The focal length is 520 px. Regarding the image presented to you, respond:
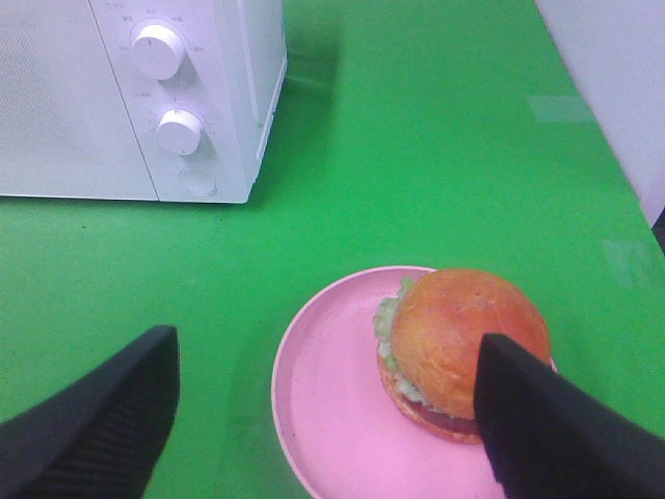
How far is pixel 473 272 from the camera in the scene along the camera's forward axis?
351mm

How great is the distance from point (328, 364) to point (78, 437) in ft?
1.140

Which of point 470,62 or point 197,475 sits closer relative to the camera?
point 197,475

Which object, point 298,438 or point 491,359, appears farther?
point 298,438

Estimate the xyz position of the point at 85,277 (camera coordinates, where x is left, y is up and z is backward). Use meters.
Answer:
(0.226, -0.043, -0.478)

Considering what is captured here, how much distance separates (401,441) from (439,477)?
1.30 inches

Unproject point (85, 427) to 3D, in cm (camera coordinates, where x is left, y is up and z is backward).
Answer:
(3.4, -2.7, -7.1)

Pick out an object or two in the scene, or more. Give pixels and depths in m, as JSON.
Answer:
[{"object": "burger", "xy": [458, 343], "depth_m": 0.311}, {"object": "pale wall", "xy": [613, 74], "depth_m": 0.598}, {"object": "round pink plate", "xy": [333, 416], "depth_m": 0.379}]

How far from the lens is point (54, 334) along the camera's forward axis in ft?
1.439

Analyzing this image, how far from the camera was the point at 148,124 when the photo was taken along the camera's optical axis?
1.490 feet

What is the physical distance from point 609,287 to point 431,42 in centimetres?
44.7

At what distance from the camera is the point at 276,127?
2.048ft

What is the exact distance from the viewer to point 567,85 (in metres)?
0.666

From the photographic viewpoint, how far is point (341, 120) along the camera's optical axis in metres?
0.630

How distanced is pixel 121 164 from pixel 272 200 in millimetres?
147

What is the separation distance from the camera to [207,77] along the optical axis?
0.418 m

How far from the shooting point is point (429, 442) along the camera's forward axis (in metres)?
0.364

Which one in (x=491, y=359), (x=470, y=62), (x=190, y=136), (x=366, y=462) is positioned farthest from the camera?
(x=470, y=62)
